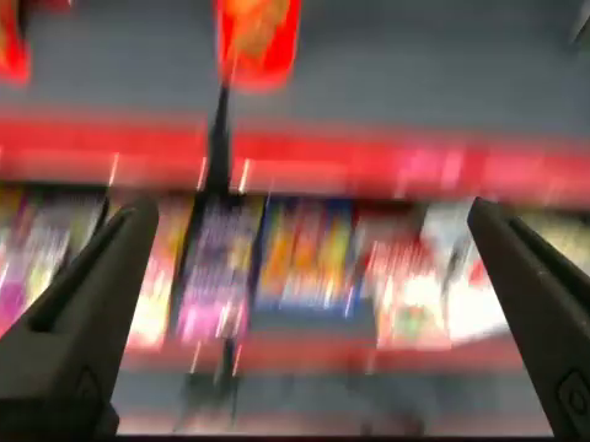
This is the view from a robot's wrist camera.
Give me the range from the camera to the surface at (100, 86). Round it.
Answer:
It's roughly 12in from the lens.
Depth ordering question: the surface at (47, 68) in front of the surface at (150, 339) relative to the camera? Write 1 for yes and 0 for no.
Answer:
1
Estimate depth: the surface at (294, 263). Round it.
Answer:
Roughly 27in.
please estimate depth for the surface at (84, 38)
Round it.
Answer:
Close to 14in.
Distance of the surface at (476, 102) from the lens? Round it.
Answer:
14in or so.
Could you estimate how far the surface at (478, 183) is from the camera? Round it.
Answer:
That's 13in.
